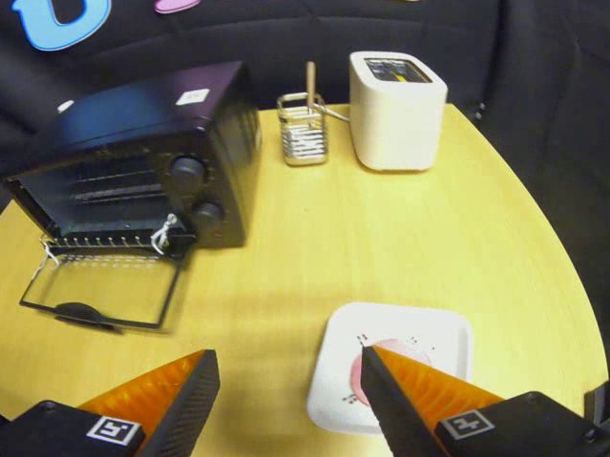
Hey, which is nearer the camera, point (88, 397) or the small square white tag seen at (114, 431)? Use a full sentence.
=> Depth-wise, of point (88, 397) and the small square white tag seen at (114, 431), the nearer is the small square white tag seen at (114, 431).
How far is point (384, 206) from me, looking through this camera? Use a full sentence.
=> From the viewpoint of this photo, point (384, 206) is 426 mm away.
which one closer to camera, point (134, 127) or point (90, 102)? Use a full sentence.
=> Between point (134, 127) and point (90, 102), the lens is nearest to point (134, 127).
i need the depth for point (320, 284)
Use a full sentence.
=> The distance from the camera to point (320, 284) is 350 mm.
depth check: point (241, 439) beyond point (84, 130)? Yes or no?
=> no
